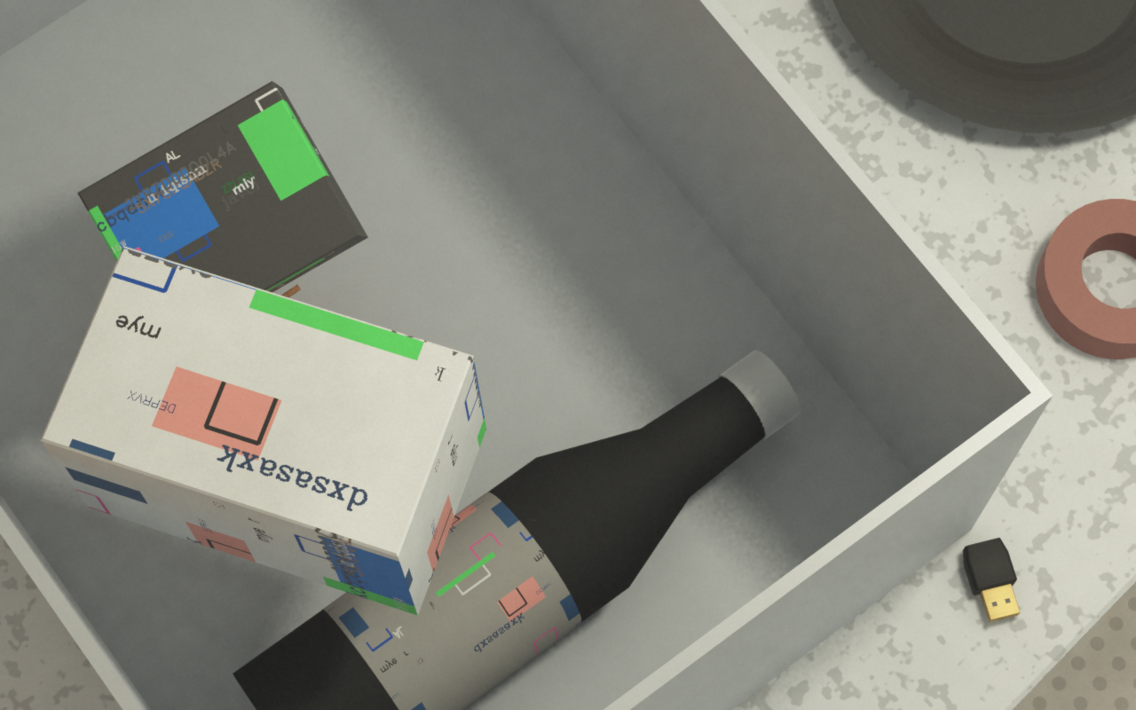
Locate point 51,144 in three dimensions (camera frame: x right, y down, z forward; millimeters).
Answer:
(-211, -86, 1034)

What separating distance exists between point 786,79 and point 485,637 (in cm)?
28.2

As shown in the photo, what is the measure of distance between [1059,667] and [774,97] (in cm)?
97.7

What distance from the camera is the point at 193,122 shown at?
1.037 meters

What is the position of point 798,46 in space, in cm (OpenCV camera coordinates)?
(9.6, -12.8, 105.4)

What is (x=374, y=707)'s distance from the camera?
2.965ft

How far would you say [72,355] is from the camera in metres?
1.005

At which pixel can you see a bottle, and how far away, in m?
(524, 561), 0.917 m

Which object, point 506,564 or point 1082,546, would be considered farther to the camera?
point 1082,546

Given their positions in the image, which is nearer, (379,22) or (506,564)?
(506,564)

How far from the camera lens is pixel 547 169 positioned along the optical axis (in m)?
1.032

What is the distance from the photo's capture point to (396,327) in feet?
3.311

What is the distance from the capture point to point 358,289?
3.328ft

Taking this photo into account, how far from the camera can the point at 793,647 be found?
3.049ft

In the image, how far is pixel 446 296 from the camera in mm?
1014

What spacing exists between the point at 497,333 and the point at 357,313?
57mm

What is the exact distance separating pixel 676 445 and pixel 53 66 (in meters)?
0.311

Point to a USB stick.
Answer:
[991, 578]

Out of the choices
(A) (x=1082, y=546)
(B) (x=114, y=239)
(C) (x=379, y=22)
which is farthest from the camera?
(C) (x=379, y=22)
